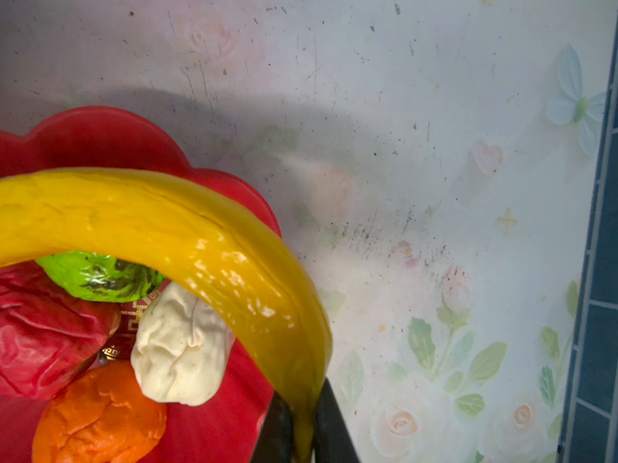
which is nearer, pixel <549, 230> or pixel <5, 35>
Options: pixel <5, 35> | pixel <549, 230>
pixel <5, 35>

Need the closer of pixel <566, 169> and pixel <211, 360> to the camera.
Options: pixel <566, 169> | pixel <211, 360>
pixel <211, 360>

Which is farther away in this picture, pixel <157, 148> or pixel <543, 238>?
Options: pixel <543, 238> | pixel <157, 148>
pixel <543, 238>

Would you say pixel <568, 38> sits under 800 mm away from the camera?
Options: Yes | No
Yes

